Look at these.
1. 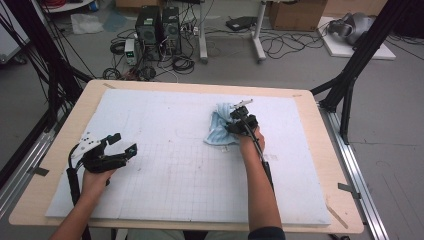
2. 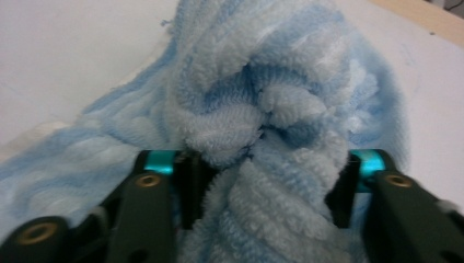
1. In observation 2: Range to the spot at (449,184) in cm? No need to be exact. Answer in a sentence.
From the lens, the spot at (449,184) is about 13 cm away.
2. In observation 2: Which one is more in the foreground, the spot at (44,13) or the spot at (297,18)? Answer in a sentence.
For the spot at (44,13) versus the spot at (297,18), closer to the camera is the spot at (297,18).
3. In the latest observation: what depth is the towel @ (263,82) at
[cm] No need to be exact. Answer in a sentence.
The range from the camera to the towel @ (263,82) is 8 cm.
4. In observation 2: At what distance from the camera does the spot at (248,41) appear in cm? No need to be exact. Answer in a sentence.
From the look of it, the spot at (248,41) is 7 cm from the camera.
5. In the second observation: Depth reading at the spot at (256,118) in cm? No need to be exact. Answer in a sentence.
Measured from the camera, the spot at (256,118) is 8 cm away.
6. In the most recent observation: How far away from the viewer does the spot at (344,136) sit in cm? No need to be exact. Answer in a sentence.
The distance from the camera to the spot at (344,136) is 8 cm.
